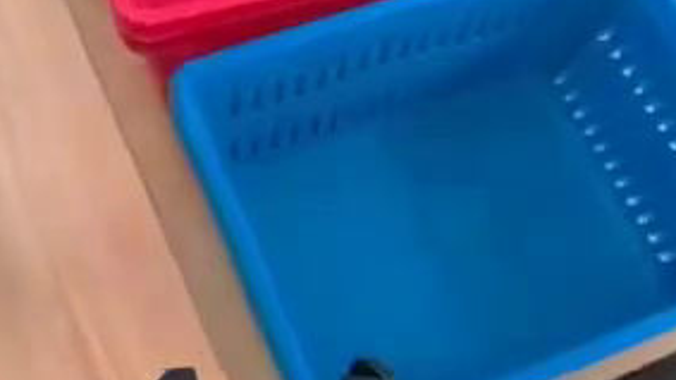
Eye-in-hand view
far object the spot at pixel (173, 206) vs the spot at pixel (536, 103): the spot at pixel (536, 103)
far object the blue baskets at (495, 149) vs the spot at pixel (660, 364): the blue baskets at (495, 149)
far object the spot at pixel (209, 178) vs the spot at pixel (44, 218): the spot at pixel (44, 218)
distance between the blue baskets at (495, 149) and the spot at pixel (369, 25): 0.079m
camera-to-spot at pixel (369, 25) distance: 0.265m
